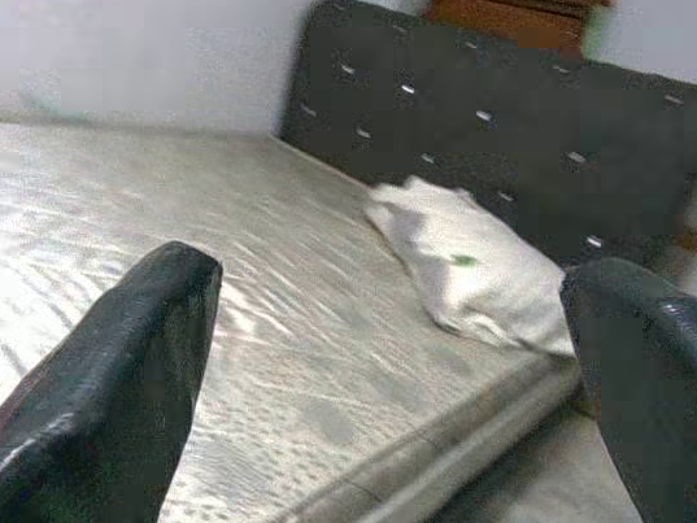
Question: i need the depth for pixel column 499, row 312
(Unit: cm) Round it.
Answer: About 97 centimetres

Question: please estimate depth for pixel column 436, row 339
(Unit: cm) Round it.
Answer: About 92 centimetres

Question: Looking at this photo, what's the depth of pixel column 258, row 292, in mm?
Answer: About 888 millimetres

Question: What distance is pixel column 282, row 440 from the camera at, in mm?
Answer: About 608 millimetres

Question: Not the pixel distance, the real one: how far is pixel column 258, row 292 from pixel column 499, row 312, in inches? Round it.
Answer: About 17 inches

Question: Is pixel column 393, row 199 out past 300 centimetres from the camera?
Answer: No

